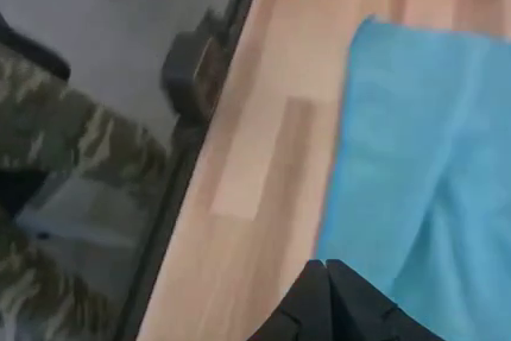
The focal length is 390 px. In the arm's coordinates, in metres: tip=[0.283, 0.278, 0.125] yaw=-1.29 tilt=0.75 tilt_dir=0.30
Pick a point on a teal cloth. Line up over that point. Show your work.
Teal cloth: pixel (492, 218)
Going straight down, the gripper lands at: (303, 326)
Gap right in the picture ≈ 0.136 m
Gap up in the picture ≈ 0.073 m
Picture right, in the arm's axes = (cos(yaw), sin(yaw)) = (cos(-1.29), sin(-1.29)) = (0.277, -0.961)
Picture up, in the arm's axes = (-sin(yaw), cos(yaw)) = (0.961, 0.277)
Move = gap right * picture right + gap up * picture up = 0.136 * (0.277, -0.961) + 0.073 * (0.961, 0.277) = (0.108, -0.110) m
Target = tip + move = (0.283, 0.278) + (0.108, -0.110) = (0.391, 0.168) m
Distance to move = sqrt(0.108^2 + (-0.110)^2) = 0.154 m
Lined up already (within 0.02 m)? 0.154 >= 0.02, so no
